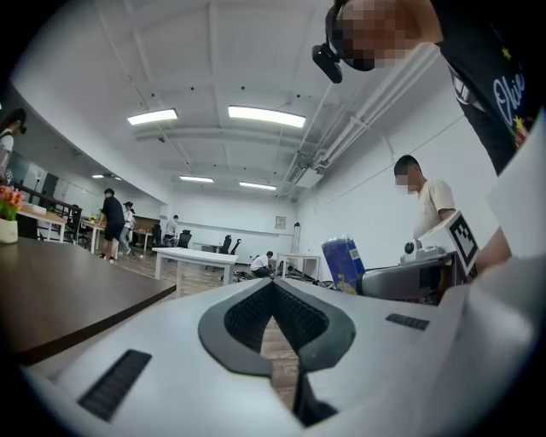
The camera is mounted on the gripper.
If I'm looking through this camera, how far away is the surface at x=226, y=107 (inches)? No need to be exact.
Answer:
84 inches
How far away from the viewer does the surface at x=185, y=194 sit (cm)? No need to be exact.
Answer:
488 centimetres
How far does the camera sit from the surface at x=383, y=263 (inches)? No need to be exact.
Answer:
56 inches
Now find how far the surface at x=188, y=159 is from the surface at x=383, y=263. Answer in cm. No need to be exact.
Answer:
555 centimetres
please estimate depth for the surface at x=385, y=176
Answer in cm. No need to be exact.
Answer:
152 centimetres
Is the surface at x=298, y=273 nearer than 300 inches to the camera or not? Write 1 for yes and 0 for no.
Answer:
1
